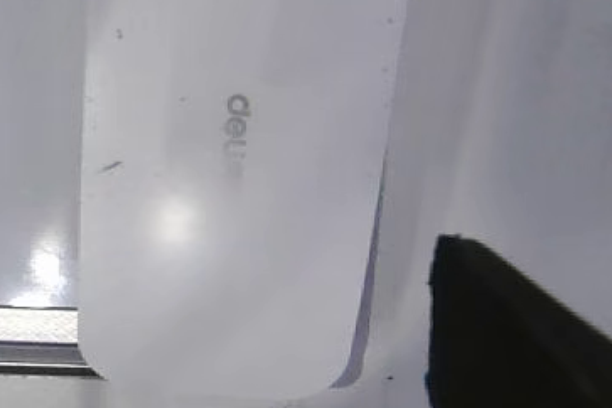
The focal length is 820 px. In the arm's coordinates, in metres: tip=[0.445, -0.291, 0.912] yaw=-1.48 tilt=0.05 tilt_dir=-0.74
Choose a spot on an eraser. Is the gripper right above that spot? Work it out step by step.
Eraser: at (248, 83)
Spot straight below the gripper: (188, 150)
Offset right in the picture ≈ 0.012 m
Offset up in the picture ≈ 0.014 m
Picture right, in the arm's axes = (cos(yaw), sin(yaw)) = (cos(-1.48), sin(-1.48)) = (0.091, -0.996)
Picture up, in the arm's axes = (-sin(yaw), cos(yaw)) = (0.996, 0.091)
Move = offset right · picture right + offset up · picture up = 0.012 · (0.091, -0.996) + 0.014 · (0.996, 0.091) = (0.015, -0.011) m
New position = tip + move = (0.445, -0.291) + (0.015, -0.011) = (0.460, -0.302) m
Length of the move = √(0.015² + (-0.011)²) = 0.019 m
Lined up (within 0.02 m)? 0.019 < 0.02, so yes
